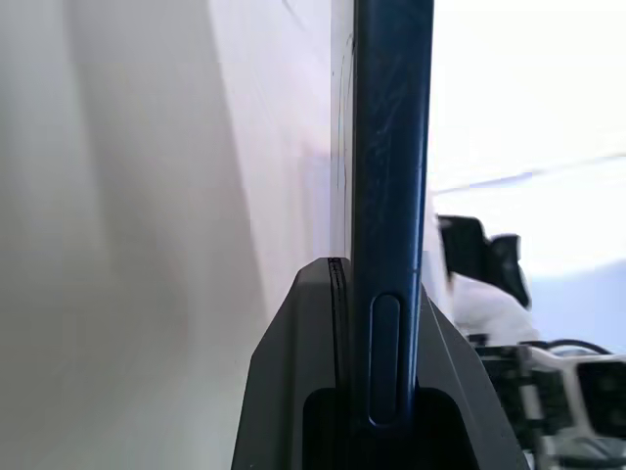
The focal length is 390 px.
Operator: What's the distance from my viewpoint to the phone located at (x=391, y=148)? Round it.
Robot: approximately 5 centimeters
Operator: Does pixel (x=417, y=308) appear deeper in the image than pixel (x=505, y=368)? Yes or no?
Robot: no
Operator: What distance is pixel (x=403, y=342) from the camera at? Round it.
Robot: approximately 6 centimeters
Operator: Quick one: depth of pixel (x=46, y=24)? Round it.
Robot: approximately 12 centimeters
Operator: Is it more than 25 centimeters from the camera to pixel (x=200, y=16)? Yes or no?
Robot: no
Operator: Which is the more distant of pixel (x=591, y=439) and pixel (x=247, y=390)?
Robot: pixel (x=591, y=439)
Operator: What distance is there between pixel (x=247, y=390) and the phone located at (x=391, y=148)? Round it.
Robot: approximately 4 centimeters
